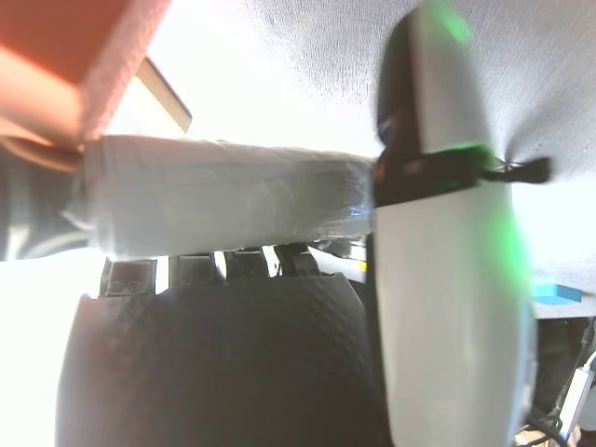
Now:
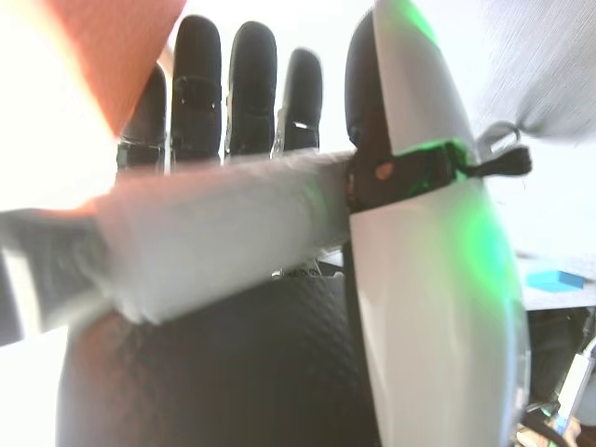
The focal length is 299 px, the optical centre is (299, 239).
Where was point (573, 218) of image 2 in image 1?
[571, 236]
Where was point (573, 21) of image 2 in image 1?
[571, 50]
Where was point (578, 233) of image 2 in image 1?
[576, 250]
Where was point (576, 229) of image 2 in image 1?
[574, 246]
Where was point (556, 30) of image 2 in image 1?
[554, 58]
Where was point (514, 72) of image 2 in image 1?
[510, 98]
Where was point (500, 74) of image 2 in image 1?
[496, 101]
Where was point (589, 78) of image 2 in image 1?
[587, 105]
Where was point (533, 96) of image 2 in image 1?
[530, 122]
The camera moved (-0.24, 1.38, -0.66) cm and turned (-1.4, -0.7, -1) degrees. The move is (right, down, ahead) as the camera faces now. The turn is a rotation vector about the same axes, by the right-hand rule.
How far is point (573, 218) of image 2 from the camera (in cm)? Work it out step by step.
In image 1: (571, 236)
Lens distortion: too large to triangulate
Estimated depth: about 23.6 cm
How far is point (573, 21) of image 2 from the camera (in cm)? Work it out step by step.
In image 1: (571, 50)
Lens distortion: too large to triangulate
Estimated depth: about 10.6 cm
